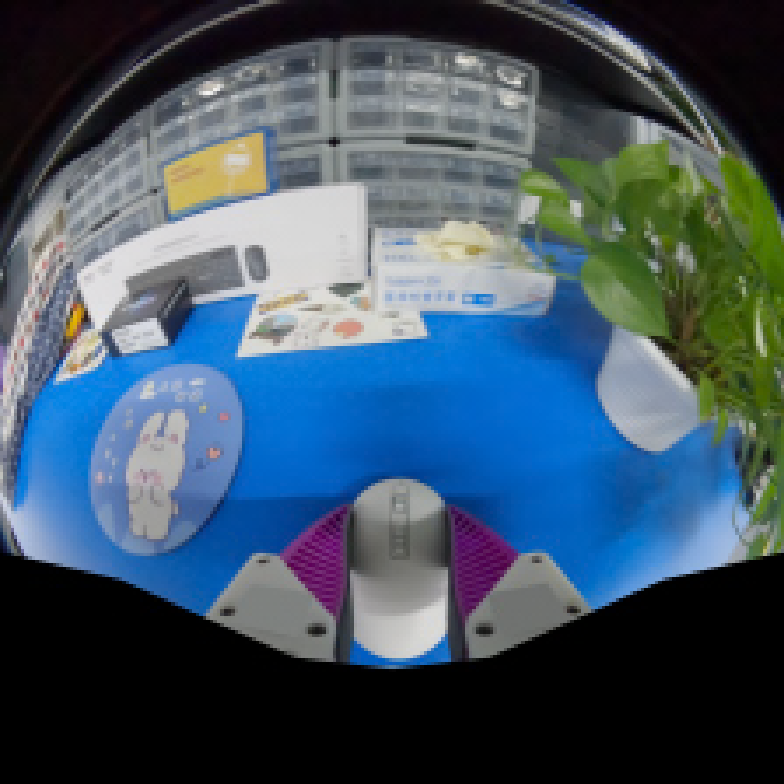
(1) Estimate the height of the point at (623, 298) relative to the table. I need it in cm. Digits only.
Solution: 13.8
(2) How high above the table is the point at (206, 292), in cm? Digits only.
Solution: 2.1
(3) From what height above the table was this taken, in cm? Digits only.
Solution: 20.8
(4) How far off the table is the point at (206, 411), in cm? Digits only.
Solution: 0.0
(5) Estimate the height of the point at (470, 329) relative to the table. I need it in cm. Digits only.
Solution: 0.0
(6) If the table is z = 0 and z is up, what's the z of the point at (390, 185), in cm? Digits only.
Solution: 12.7
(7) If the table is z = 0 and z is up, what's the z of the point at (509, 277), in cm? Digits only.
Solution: 5.5
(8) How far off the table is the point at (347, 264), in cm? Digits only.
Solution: 3.3
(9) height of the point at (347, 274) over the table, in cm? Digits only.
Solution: 1.9
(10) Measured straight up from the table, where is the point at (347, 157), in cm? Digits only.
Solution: 17.2
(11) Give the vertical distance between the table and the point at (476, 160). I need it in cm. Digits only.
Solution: 17.5
